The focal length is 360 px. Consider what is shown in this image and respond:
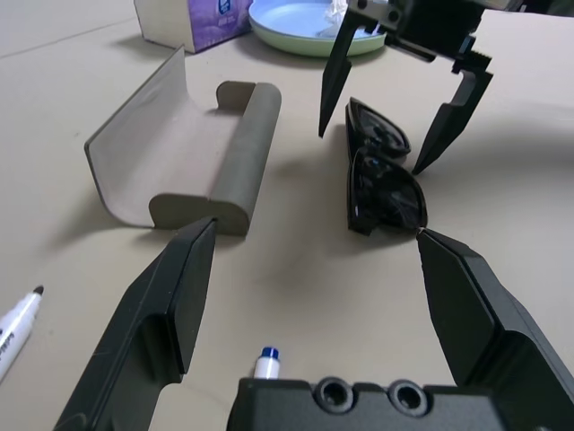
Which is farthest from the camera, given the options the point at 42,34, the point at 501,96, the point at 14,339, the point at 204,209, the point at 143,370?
the point at 42,34

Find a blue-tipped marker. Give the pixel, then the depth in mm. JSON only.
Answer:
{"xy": [266, 359], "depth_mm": 155}

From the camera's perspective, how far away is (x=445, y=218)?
8.87 inches

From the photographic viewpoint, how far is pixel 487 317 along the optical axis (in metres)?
0.081

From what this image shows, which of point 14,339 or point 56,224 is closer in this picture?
point 14,339

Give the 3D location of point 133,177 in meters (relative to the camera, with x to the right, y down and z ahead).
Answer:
(-0.102, -0.027, 0.235)

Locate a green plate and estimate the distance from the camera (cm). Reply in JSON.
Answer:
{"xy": [305, 40], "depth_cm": 38.7}

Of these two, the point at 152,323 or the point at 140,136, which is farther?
the point at 140,136

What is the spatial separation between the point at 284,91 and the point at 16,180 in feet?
0.774

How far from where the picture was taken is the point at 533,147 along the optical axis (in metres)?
0.285

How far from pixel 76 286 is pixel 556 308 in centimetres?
25.1

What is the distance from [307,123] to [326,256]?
147 millimetres

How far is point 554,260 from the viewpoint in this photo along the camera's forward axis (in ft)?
0.666

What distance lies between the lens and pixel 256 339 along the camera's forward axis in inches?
6.64

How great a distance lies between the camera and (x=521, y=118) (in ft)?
1.044

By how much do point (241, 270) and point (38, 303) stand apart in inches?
3.95

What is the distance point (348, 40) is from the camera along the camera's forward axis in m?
0.239

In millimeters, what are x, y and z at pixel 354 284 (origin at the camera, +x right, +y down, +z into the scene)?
(36, 36, 191)

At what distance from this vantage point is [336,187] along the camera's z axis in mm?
246
